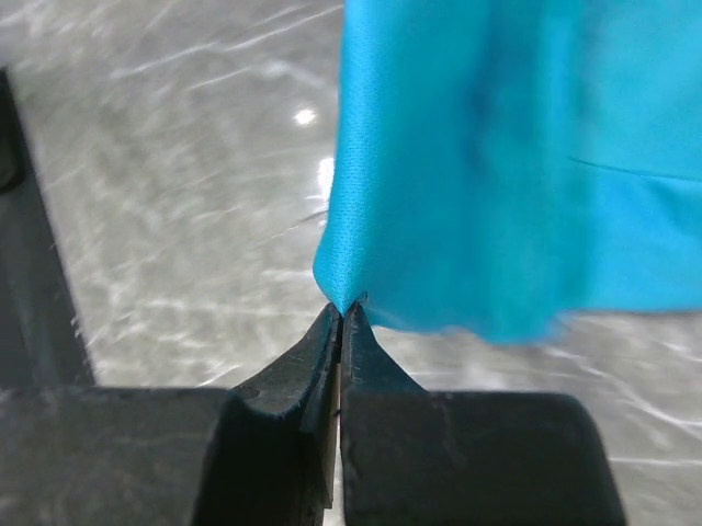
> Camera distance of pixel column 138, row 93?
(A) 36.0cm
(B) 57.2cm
(A) 36.0cm
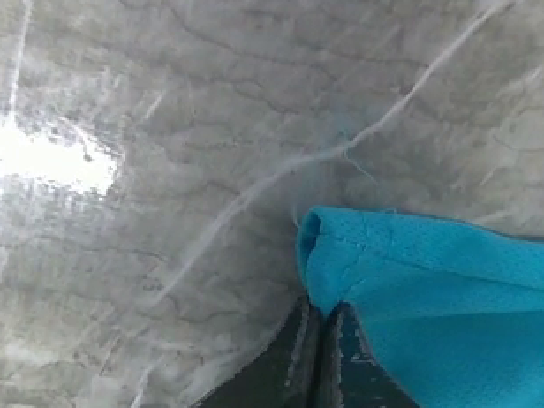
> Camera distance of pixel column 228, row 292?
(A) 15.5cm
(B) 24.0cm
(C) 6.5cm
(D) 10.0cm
(A) 15.5cm
